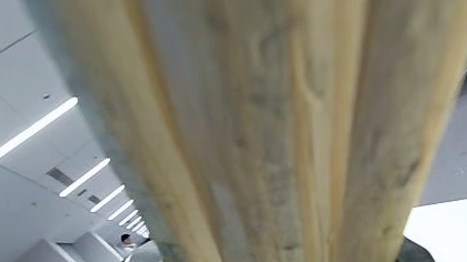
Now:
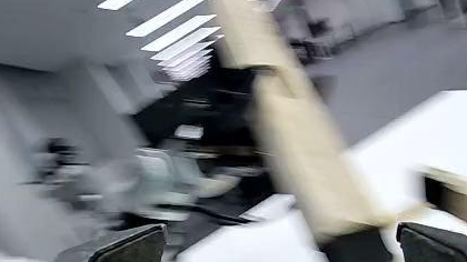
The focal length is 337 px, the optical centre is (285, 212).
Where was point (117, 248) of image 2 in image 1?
on the gripper
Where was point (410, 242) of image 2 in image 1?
on the gripper
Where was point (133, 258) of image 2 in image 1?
on the gripper
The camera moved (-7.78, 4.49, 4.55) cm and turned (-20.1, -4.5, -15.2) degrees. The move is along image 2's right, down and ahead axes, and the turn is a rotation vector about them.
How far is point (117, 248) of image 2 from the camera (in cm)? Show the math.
Match in image 1: it moves with the camera, so can't triangulate
Depth ≈ 7.4 cm
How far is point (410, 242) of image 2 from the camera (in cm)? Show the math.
Match in image 1: it moves with the camera, so can't triangulate
Depth ≈ 9.2 cm
